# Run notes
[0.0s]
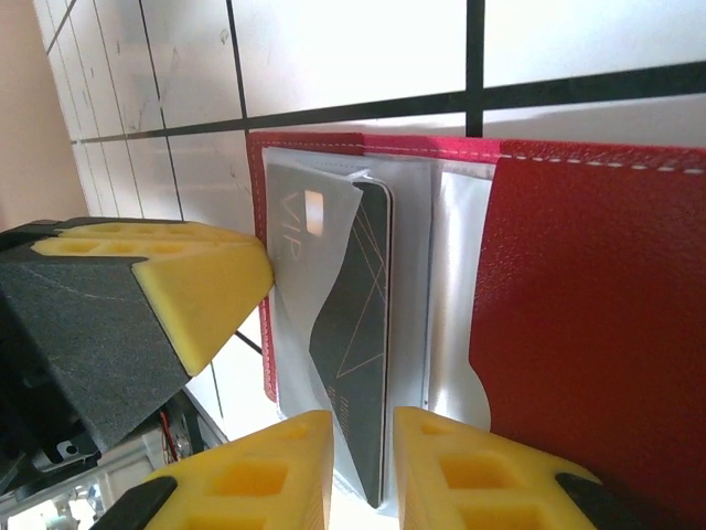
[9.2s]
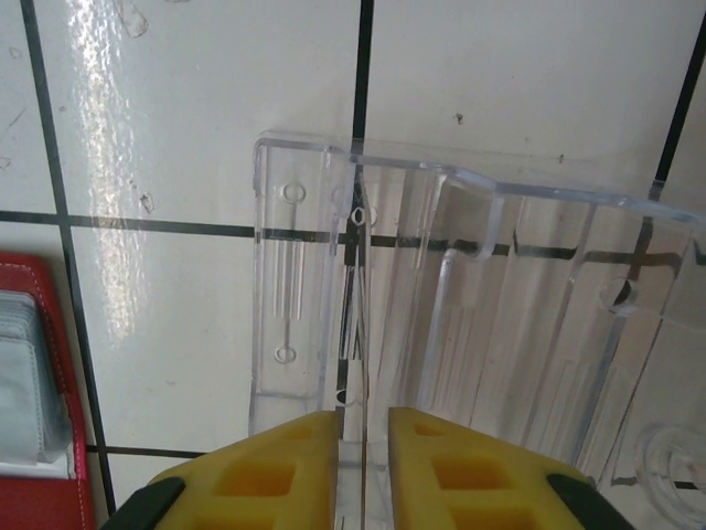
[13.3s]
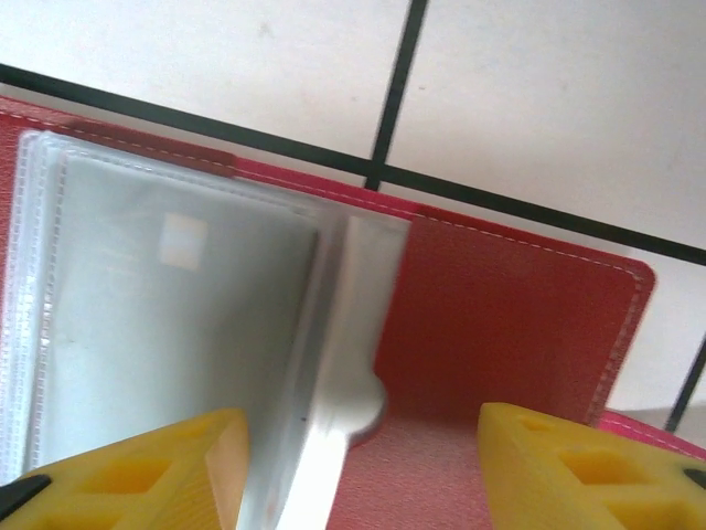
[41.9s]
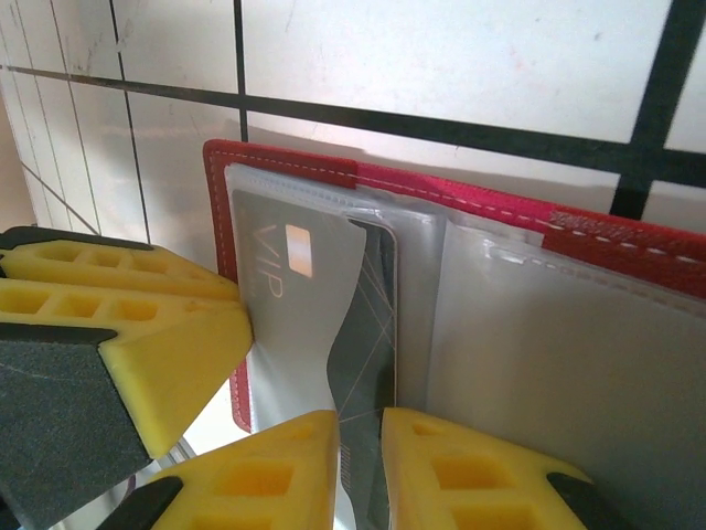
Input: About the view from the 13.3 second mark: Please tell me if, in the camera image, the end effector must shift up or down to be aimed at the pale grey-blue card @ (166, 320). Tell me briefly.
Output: Up, as the camera sees it.
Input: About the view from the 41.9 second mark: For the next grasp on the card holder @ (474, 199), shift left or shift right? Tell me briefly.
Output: Hmm, right.
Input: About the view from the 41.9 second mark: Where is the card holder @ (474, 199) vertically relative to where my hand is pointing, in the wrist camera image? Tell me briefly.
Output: 5 cm up.
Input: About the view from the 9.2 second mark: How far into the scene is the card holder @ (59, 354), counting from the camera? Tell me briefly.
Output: Looks like 16 cm.
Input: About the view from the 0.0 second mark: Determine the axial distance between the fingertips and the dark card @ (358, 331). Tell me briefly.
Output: 2 cm.
